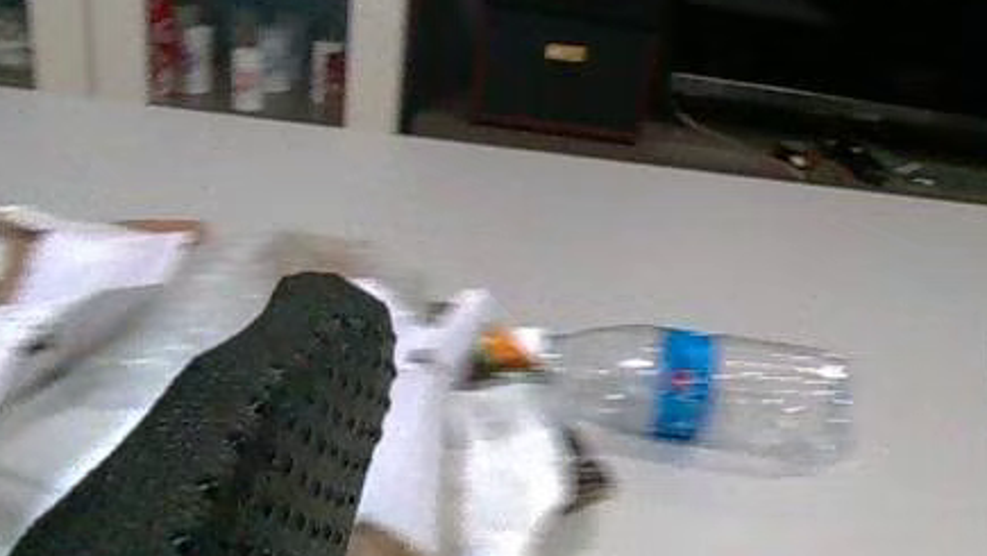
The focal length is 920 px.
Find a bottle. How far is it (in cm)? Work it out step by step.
Pixel: (749, 396)
Edge pixels: (682, 442), (704, 333)
Size in pixels = √((704 - 682)² + (442 - 333)²) = 111 px
Physical size ≈ 4.8 cm
Depth = focal length · physical size / size in pixels = 920 · 4.8 / 111 = 39.8 cm
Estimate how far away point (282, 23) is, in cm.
115.3
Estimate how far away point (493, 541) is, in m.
0.292
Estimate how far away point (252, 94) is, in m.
1.183
